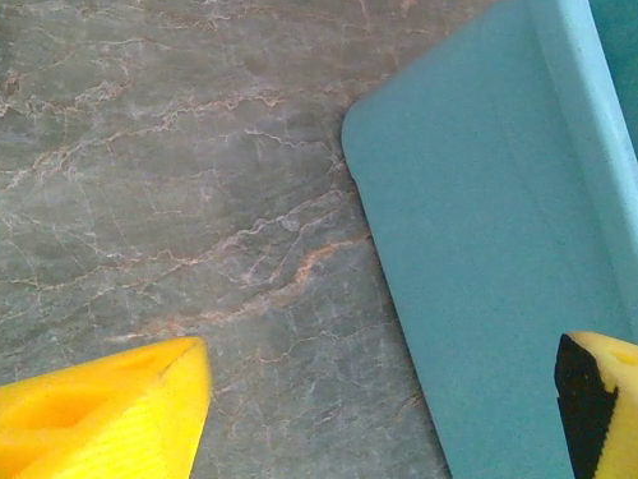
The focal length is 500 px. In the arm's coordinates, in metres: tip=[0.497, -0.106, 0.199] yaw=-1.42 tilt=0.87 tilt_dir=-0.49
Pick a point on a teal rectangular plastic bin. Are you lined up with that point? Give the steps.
Teal rectangular plastic bin: pixel (583, 146)
Spot straight below the gripper: (170, 312)
Gap right in the picture: about 0.074 m
Gap up in the picture: about 0.053 m
Picture right, in the arm's axes = (cos(yaw), sin(yaw)) = (cos(-1.42), sin(-1.42)) = (0.150, -0.989)
Picture up, in the arm's axes = (-sin(yaw), cos(yaw)) = (0.989, 0.150)
Move = gap right * picture right + gap up * picture up = 0.074 * (0.150, -0.989) + 0.053 * (0.989, 0.150) = (0.064, -0.065) m
Target = tip + move = (0.497, -0.106) + (0.064, -0.065) = (0.561, -0.171) m
Distance to move = sqrt(0.064^2 + (-0.065)^2) = 0.091 m
Lined up (within 0.02 m)? 0.091 >= 0.02, so no
